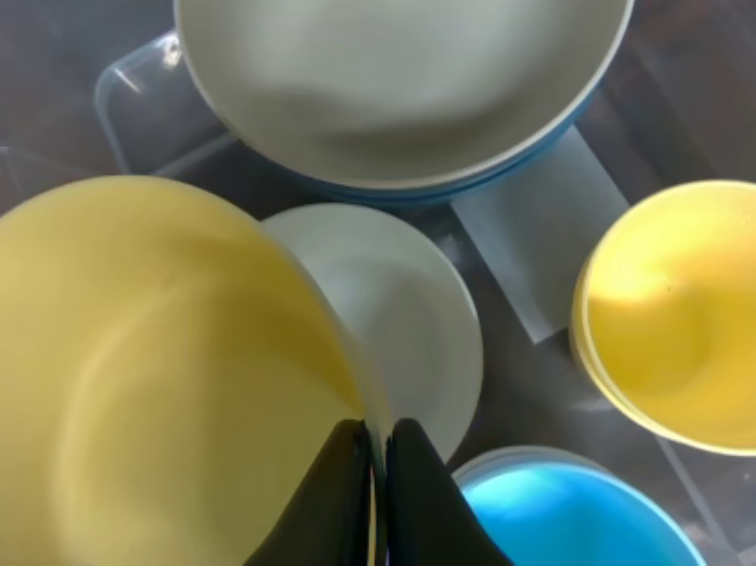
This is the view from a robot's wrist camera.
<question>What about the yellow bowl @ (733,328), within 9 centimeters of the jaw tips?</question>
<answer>no</answer>
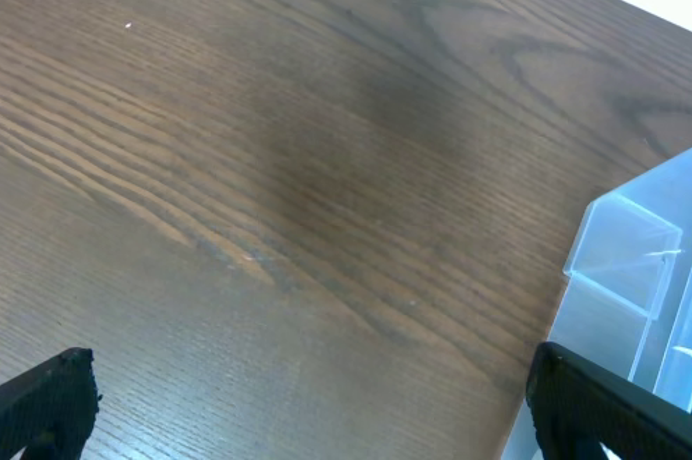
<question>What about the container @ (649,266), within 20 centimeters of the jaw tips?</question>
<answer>no</answer>
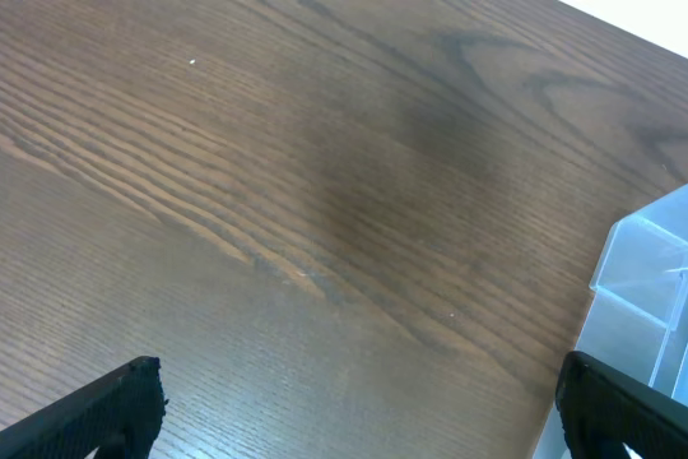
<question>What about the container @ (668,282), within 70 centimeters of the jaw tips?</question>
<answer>yes</answer>
